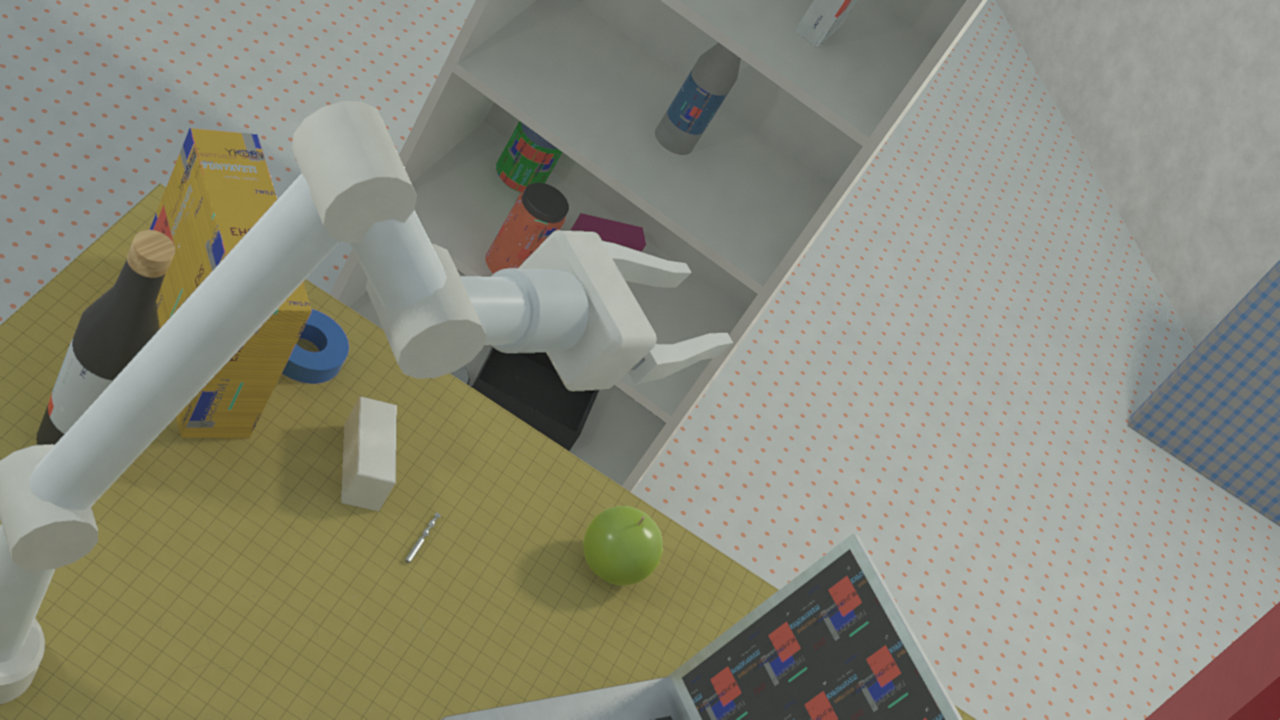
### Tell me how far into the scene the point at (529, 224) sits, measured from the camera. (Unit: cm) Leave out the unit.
276

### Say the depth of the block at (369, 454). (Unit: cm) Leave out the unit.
161

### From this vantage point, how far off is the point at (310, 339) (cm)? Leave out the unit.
172

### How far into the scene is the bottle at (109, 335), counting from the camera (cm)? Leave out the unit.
142

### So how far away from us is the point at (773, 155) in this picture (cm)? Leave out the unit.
284

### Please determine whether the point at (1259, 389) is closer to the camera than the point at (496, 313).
No.

